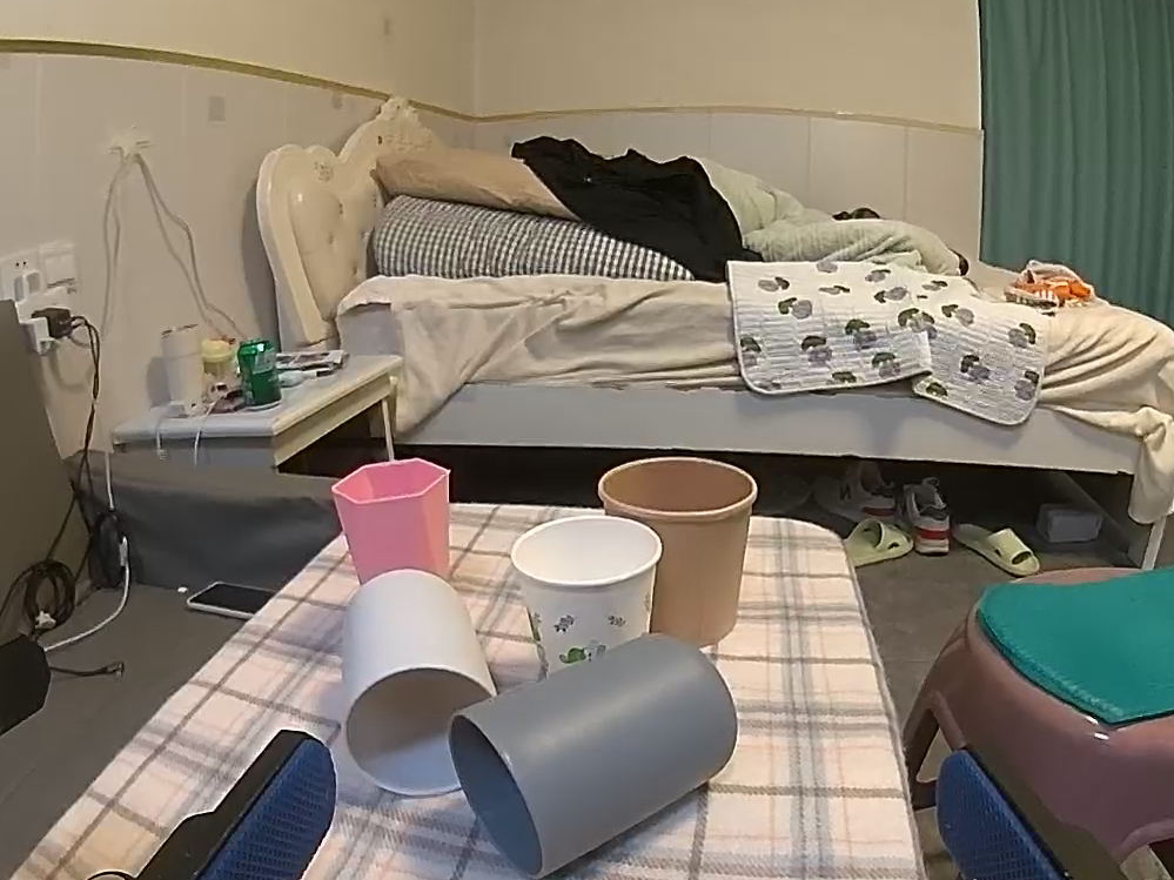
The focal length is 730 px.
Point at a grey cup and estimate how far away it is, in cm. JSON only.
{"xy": [577, 757], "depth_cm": 24.7}
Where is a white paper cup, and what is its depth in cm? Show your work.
Location: (583, 571)
Edge pixels: (525, 603), (656, 565)
Span in pixels = sqrt((656 - 525)^2 + (603 - 565)^2) = 136 px
Physical span: about 6.4 cm
Distance = focal length * physical span / span in pixels = 730 * 6.4 / 136 = 34.4 cm
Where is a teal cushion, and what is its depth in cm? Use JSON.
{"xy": [1165, 640], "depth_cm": 46.1}
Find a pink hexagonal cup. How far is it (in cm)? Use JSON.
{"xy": [394, 508], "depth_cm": 37.9}
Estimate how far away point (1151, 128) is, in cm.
224.4
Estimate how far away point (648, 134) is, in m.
2.597
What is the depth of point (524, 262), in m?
1.568
